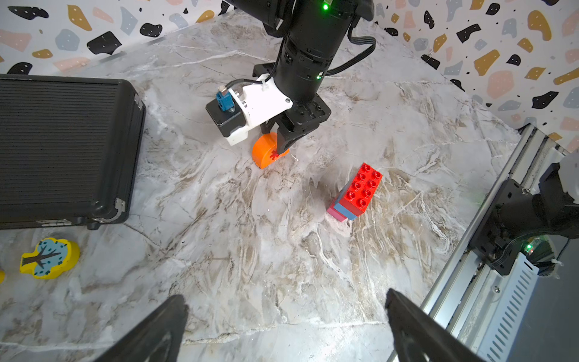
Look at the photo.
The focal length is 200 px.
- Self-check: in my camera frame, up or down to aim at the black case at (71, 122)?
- up
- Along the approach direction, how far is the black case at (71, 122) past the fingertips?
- around 22.9 cm
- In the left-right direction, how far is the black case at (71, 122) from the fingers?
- left 29.9 cm
